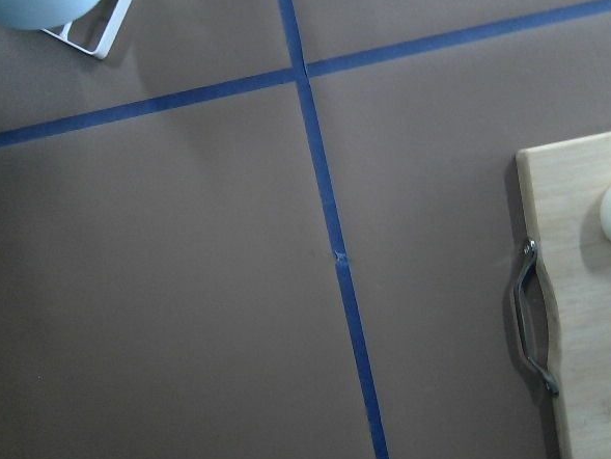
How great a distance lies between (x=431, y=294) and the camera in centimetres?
35.3

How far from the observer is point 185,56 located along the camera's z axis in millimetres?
336

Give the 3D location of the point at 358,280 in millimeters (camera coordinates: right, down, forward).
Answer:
(39, 38, 352)

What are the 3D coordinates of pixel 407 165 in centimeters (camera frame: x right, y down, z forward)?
(7.3, -4.6, 34.4)

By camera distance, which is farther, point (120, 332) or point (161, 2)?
point (120, 332)

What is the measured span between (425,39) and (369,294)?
18.5 cm

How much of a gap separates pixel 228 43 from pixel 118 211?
0.142 metres

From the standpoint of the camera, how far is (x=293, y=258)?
1.150 ft

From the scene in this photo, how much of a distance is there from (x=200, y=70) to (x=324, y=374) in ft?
0.776

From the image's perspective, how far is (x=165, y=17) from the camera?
334 mm

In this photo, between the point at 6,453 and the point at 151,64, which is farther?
the point at 6,453

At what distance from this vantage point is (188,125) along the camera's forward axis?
1.119 ft

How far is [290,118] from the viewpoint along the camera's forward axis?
0.341m

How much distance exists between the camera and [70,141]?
1.121 ft

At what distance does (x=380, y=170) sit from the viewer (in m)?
0.345

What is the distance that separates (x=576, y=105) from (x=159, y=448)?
395 mm

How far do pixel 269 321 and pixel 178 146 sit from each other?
141mm

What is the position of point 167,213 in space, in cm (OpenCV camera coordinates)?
(-9.9, -1.2, 34.7)

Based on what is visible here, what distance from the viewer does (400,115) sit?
1.118 feet

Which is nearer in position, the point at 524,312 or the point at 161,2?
the point at 161,2

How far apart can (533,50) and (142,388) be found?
373 millimetres
